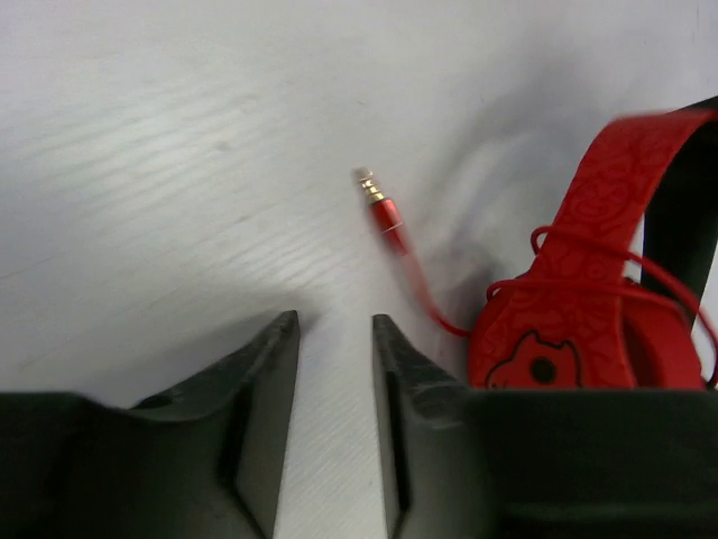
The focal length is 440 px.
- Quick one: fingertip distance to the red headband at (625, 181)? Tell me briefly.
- Distance is 12 centimetres.
